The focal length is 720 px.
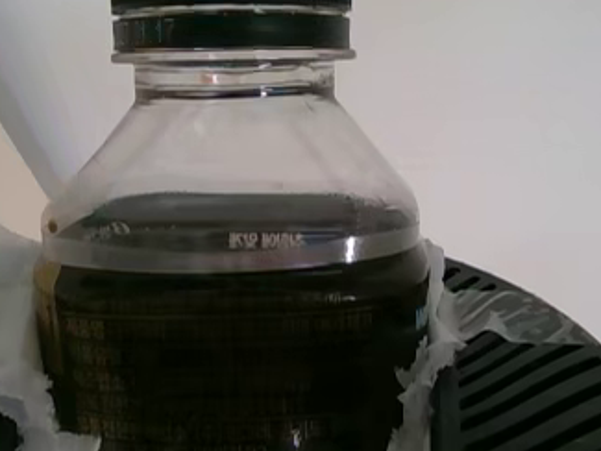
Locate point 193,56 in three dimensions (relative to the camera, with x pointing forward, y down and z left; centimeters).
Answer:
(10.0, -2.3, 1.5)

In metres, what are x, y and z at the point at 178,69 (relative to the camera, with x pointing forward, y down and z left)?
(0.102, -0.022, 0.017)

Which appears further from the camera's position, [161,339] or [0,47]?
[0,47]

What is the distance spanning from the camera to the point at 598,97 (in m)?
0.541

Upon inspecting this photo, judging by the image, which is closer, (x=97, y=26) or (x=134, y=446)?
(x=134, y=446)

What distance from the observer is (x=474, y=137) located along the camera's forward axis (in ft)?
1.887

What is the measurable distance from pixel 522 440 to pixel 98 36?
56.8 cm

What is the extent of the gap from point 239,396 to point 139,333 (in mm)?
15

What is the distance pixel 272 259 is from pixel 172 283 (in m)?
0.013

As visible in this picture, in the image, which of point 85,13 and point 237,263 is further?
point 85,13

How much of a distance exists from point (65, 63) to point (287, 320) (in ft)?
1.900

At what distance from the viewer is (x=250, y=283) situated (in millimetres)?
90

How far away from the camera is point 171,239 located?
0.305 ft

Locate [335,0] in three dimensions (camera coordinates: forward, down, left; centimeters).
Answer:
(10.5, -3.2, -0.5)

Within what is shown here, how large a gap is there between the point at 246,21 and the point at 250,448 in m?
0.057

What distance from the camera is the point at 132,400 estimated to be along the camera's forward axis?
92mm

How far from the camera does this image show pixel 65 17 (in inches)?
22.62

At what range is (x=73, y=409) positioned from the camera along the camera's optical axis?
0.096 metres

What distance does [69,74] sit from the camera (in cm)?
62.2

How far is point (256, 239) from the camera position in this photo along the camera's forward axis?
9.3 centimetres

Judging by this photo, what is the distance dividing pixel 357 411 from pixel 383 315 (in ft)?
0.044
